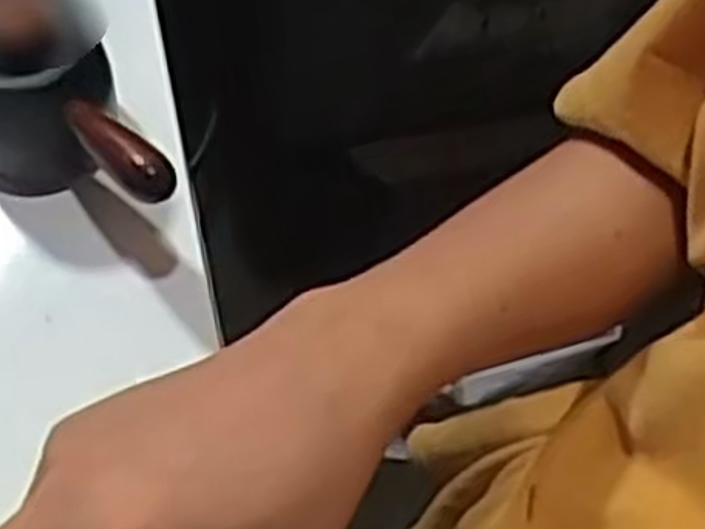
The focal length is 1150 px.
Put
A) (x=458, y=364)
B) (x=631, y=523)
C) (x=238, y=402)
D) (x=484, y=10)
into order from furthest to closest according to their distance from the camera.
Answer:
(x=484, y=10)
(x=631, y=523)
(x=458, y=364)
(x=238, y=402)

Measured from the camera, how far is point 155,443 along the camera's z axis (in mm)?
290

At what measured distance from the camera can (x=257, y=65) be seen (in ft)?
3.293

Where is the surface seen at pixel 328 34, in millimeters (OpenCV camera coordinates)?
(-21, -198, 993)

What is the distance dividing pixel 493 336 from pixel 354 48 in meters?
0.687

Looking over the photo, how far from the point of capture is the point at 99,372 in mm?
550

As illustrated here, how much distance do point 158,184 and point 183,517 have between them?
255mm

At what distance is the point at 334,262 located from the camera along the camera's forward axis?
126.3 cm

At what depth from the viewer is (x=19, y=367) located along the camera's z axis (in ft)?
1.779

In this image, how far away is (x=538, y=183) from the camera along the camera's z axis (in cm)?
42.5

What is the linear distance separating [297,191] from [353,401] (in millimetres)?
873

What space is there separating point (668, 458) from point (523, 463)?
120mm

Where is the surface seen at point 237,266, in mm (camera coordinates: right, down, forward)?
(-124, 2, 1229)

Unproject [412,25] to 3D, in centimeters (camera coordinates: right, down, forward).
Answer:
(5.2, -21.1, 101.9)

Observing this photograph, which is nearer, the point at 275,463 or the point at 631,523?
the point at 275,463

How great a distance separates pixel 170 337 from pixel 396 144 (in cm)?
66.5

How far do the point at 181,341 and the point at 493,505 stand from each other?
16.4cm

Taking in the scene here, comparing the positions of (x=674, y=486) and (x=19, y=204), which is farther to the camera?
(x=19, y=204)

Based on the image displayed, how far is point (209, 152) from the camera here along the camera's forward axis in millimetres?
1080

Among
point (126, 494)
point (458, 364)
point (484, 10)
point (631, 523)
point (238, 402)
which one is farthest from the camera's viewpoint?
point (484, 10)

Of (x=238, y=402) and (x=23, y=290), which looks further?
(x=23, y=290)

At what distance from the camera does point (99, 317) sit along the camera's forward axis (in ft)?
1.825

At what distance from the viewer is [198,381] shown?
12.40 inches
